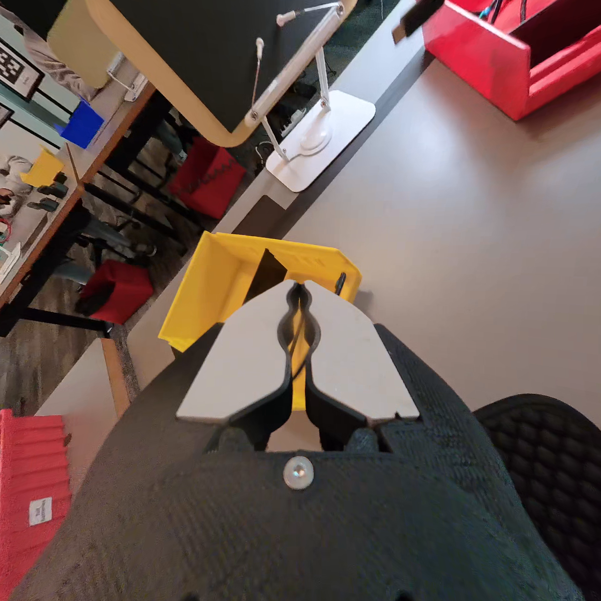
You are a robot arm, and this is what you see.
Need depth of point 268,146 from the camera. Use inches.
roughly 69.5 inches
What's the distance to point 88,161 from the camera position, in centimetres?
roughly 125.9 centimetres
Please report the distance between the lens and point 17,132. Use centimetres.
roughly 200.6 centimetres
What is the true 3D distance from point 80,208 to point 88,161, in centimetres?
roughly 28.3 centimetres
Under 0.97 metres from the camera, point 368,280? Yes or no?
yes
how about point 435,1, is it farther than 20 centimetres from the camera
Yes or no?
yes
